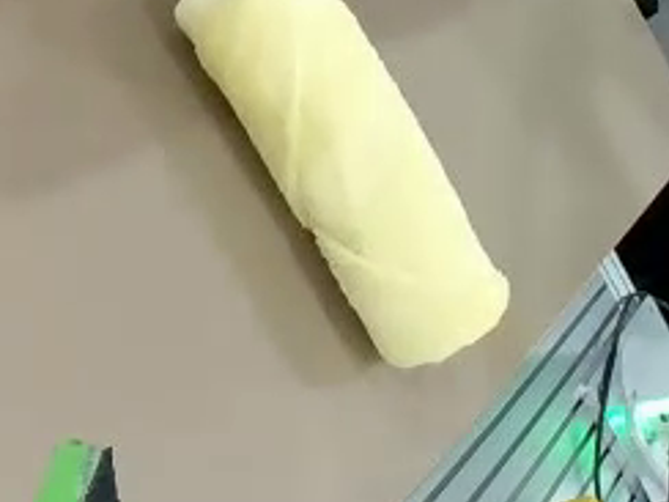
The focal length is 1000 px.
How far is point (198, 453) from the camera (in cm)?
41.5
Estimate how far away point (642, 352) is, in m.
1.032
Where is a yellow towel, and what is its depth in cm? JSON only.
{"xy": [333, 127], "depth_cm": 48.3}
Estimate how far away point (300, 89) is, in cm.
47.9
